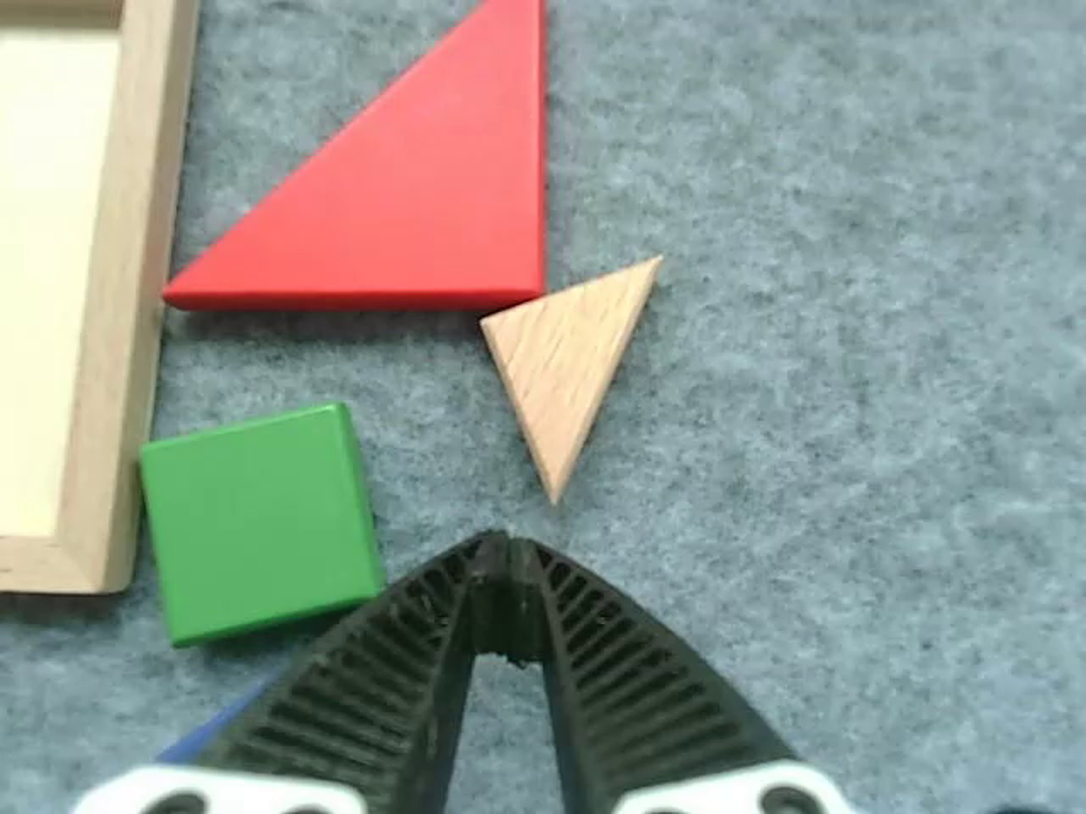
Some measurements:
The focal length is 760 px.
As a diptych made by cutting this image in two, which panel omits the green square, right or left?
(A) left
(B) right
(B)
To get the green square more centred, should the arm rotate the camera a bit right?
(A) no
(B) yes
(A)
